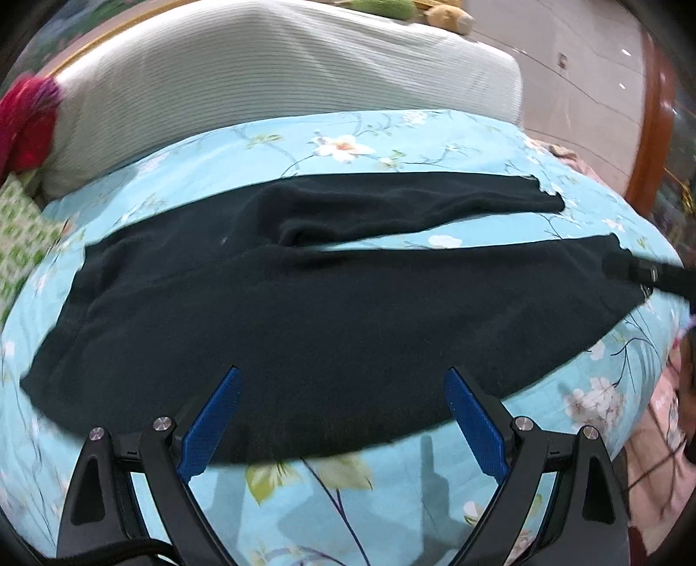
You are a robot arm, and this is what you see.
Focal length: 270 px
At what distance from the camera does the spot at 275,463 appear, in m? Roughly 0.12 m from the viewpoint.
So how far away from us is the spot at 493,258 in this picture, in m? Approximately 0.22 m.
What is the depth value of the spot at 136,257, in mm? It's roughly 233 mm from the lens.
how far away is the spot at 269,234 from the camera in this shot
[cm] It's 24 cm away.
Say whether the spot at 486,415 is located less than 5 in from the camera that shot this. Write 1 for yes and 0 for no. 1
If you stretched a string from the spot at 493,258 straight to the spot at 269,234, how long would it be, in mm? 208 mm or so.
